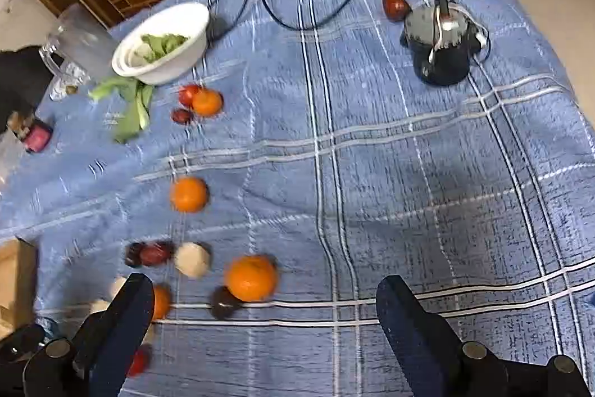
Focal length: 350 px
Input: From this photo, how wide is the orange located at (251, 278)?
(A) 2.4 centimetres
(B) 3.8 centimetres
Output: B
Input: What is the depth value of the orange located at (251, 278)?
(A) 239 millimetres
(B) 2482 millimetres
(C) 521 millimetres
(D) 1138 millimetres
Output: A
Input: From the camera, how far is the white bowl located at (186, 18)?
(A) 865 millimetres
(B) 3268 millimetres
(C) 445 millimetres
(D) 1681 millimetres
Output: C
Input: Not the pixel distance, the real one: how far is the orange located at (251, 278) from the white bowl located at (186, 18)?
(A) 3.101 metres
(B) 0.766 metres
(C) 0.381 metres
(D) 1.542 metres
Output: C
